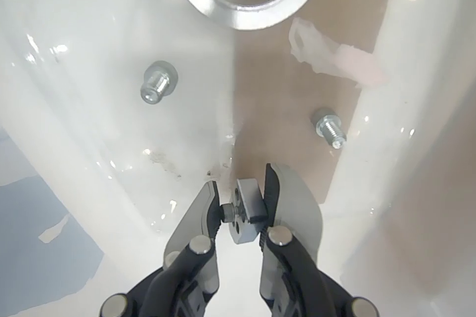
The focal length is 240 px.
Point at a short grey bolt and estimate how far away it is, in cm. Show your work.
Position in the image: (159, 76)
Edge pixels: (141, 98), (173, 66)
Size in pixels = sqrt((173 - 141)^2 + (98 - 66)^2) = 45 px
Actual size ≈ 1.9 cm
Depth = focal length * actual size / size in pixels = 240 * 1.9 / 45 = 10.1 cm
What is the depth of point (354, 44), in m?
0.097
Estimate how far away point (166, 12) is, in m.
0.084
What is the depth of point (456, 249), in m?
0.118
